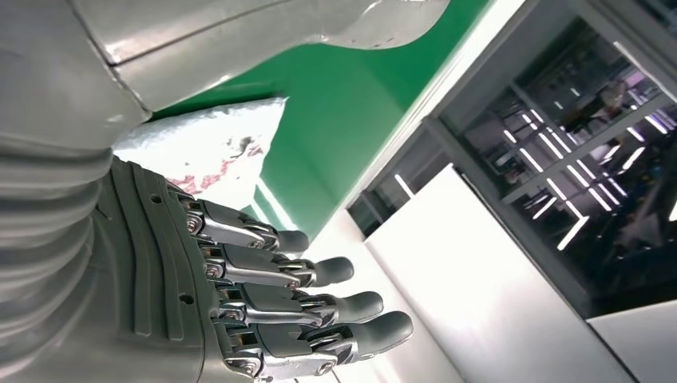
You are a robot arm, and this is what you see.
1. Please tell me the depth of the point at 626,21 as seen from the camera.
Somewhere near 68.2 in.
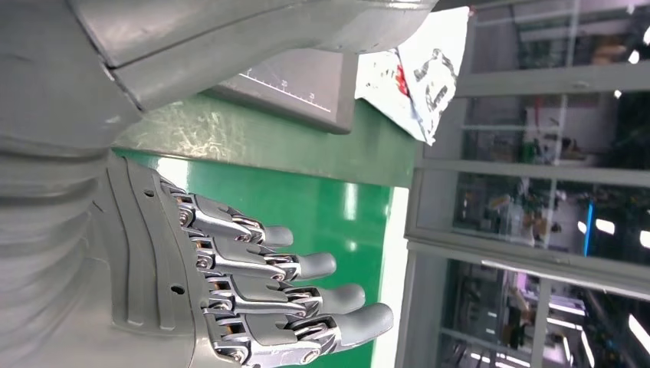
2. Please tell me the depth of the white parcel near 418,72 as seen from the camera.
Somewhere near 20.0 in.
